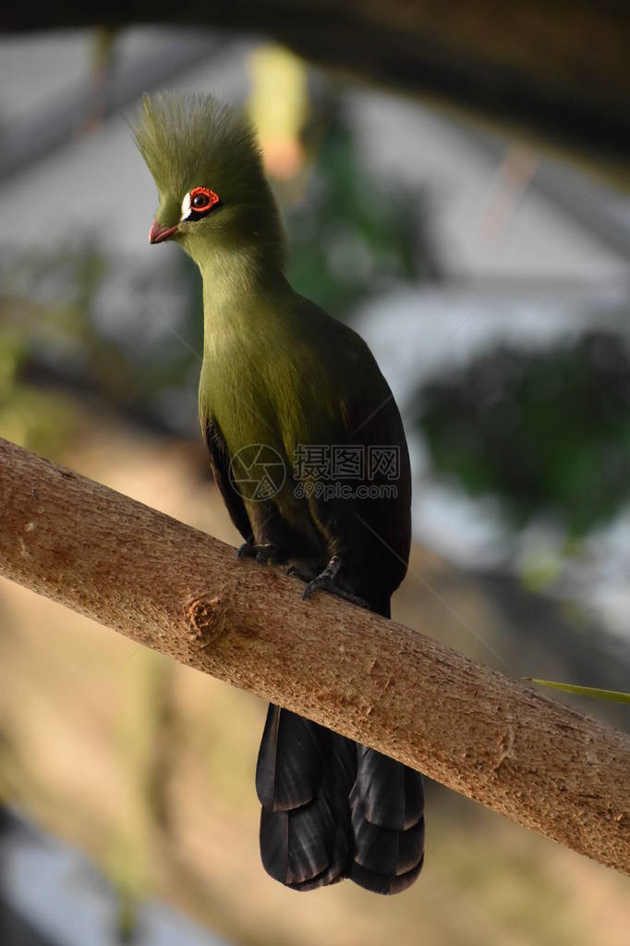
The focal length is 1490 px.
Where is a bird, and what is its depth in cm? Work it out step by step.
Location: (291, 478)
Opposite edges: (212, 97), (376, 892)
Size in pixels = √((376 - 212)² + (892 - 97)²) = 812 px
Real size ≈ 41.0 cm
Depth = focal length × real size / size in pixels = 1490 × 41.0 / 812 = 75.2 cm
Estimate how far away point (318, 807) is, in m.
0.800
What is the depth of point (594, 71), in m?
1.117
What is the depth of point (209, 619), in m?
0.722
